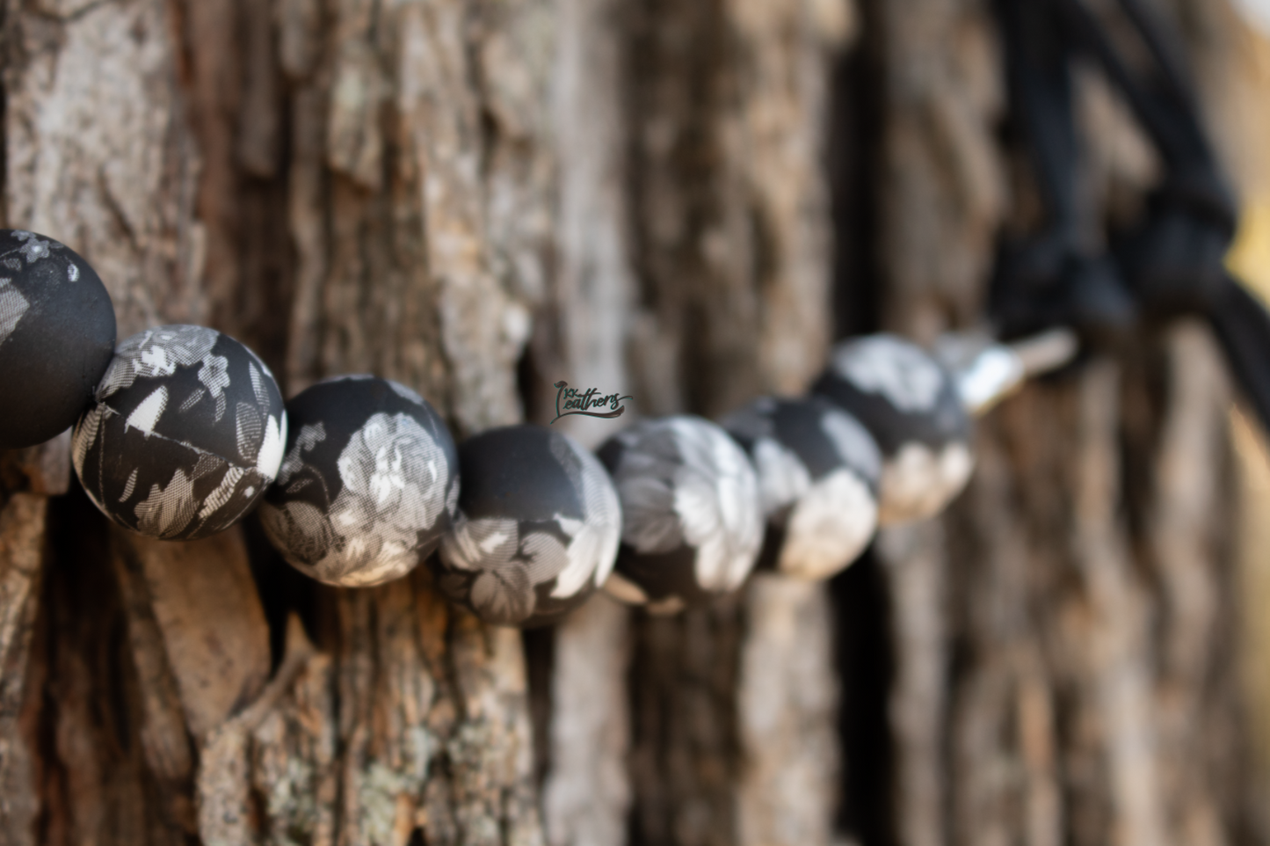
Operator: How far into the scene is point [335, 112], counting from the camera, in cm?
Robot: 12.4 cm.
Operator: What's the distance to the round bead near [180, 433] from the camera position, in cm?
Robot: 9.1 cm.
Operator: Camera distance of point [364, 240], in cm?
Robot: 12.1 cm.
